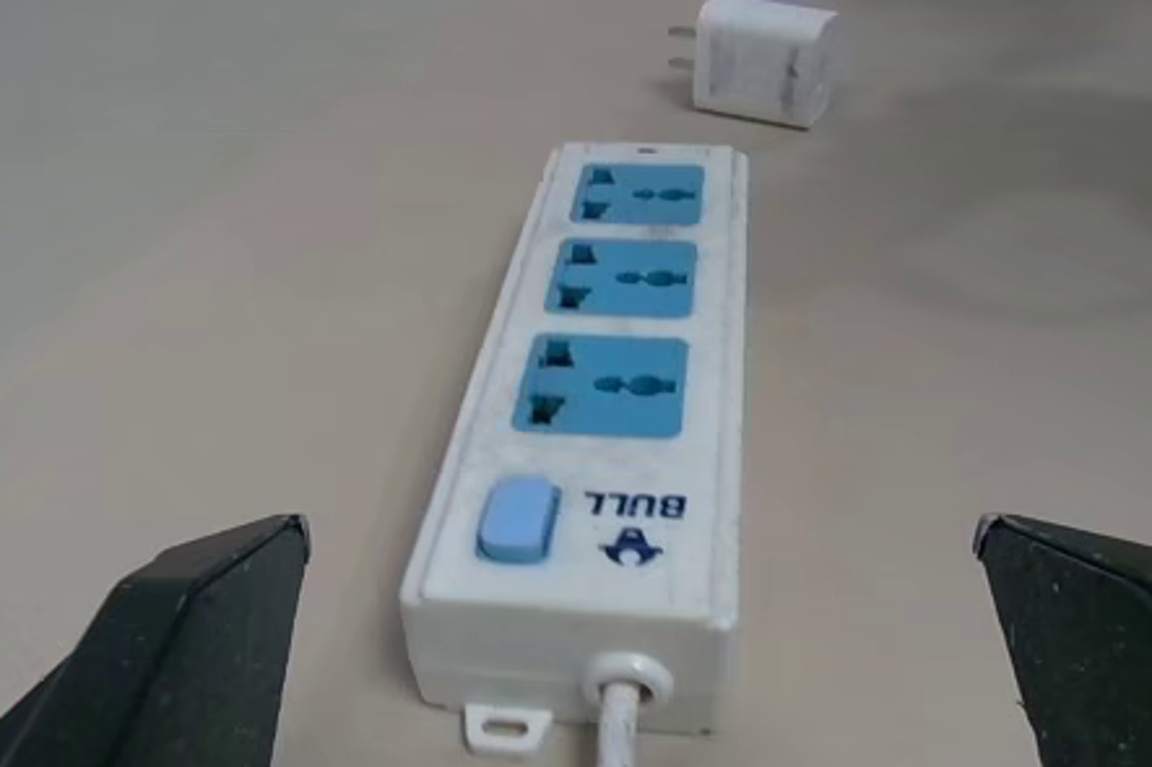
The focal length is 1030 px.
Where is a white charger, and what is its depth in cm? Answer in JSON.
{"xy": [760, 63], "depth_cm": 33.0}
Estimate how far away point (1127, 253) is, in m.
0.276
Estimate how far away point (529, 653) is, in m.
0.170
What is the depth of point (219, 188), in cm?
33.6
